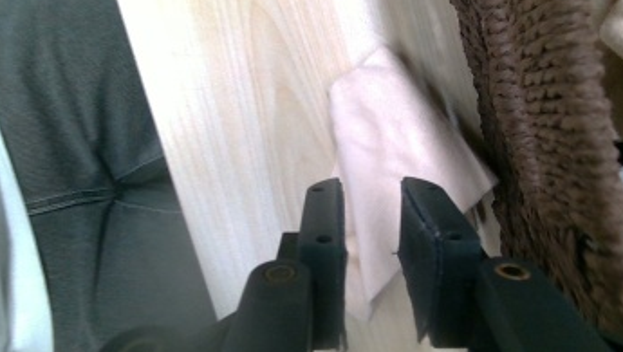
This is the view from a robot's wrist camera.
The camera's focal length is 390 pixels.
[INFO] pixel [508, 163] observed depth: 14.6 cm
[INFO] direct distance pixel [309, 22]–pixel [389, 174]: 8.9 cm
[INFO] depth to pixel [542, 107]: 8.8 cm
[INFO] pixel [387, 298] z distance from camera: 19.7 cm
